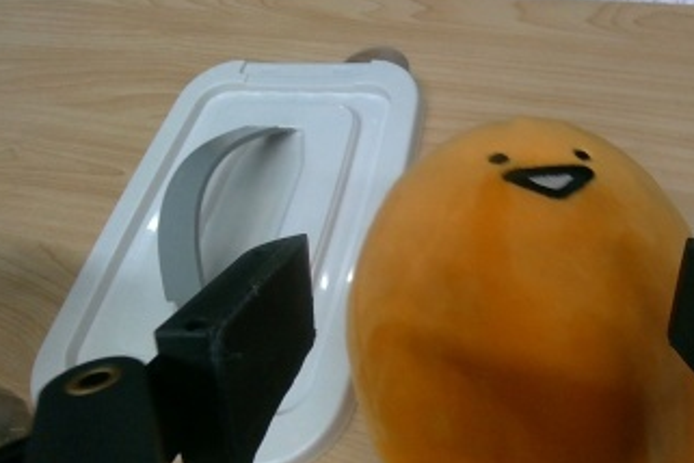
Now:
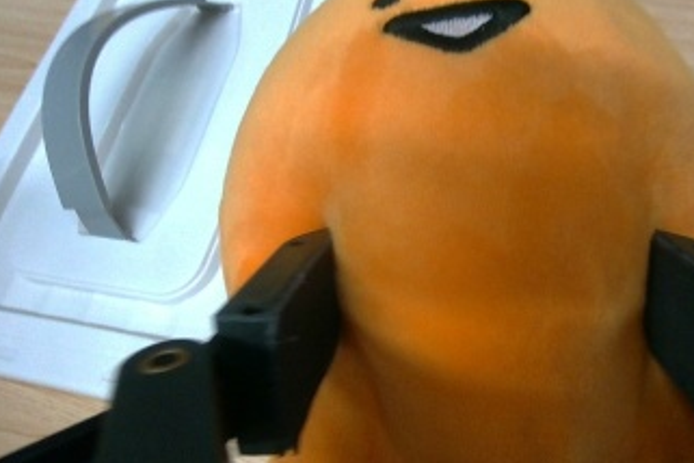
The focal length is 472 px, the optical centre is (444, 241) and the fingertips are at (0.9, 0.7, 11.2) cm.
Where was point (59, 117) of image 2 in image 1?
[174, 229]
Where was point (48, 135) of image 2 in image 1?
[163, 242]
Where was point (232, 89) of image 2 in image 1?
[300, 200]
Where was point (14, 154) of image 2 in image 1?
[114, 250]
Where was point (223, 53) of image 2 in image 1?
[290, 169]
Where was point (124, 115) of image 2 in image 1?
[208, 217]
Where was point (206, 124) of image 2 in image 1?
[278, 228]
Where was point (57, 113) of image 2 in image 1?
[173, 226]
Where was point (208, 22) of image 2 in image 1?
[275, 143]
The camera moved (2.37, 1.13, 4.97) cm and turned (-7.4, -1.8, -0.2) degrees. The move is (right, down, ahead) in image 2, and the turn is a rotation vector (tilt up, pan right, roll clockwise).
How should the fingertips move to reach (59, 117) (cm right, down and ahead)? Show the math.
In image 1: (174, 229)
Lens distortion: small
Without the rotation = (174, 229) rotated by (7.4, 1.8, 0.2) degrees = (190, 167)
Parallax in x = 190 − 59 = 131 px
Pixels from centre = 190 − 444 = -254 px
Depth = (focal length × move right − pixels from centre × move ahead) ÷ parallax = (472 × 2.37 − (-254) × 4.97) ÷ 131 = (1118.64 − (-1262.38)) ÷ 131 = 2381.02 ÷ 131 = 18.2 cm
Right of the camera ≈ -15.0 cm
Down from the camera ≈ -4.8 cm
From the fingertips = (right, down, depth) − fingertips = (-15.0, -4.8, 18.2) − (0.9, 0.7, 11.2) = (-15.9, -5.5, 7.0) cm
Between the fingers? no
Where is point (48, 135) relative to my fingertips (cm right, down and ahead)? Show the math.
In image 1: (163, 242)
Lens distortion: small
Without the rotation = (163, 242) rotated by (7.4, 1.8, 0.2) degrees = (181, 180)
Parallax in x = 181 − 48 = 133 px
Pixels from centre = 181 − 444 = -263 px
Depth = (focal length × move right − pixels from centre × move ahead) ÷ parallax = (472 × 2.37 − (-263) × 4.97) ÷ 133 = (1118.64 − (-1307.11)) ÷ 133 = 2425.75 ÷ 133 = 18.2 cm
Right of the camera ≈ -15.4 cm
Down from the camera ≈ -4.2 cm
From the fingertips = (right, down, depth) − fingertips = (-15.4, -4.2, 18.2) − (0.9, 0.7, 11.2) = (-16.3, -4.9, 7.0) cm
Between the fingers? no
